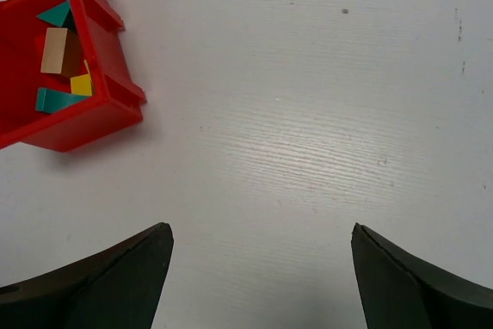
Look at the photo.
Suppose a grasp at the current spot misses the teal block at column 50, row 100. Seen from the camera, which side of the empty grasp is the teal block at column 50, row 100 on, right or left? left
Suppose the wrist-camera picture is spun 180 degrees. Of the teal triangle at column 56, row 15 or the yellow block at column 81, row 83, which ends up closer to the image's top? the yellow block
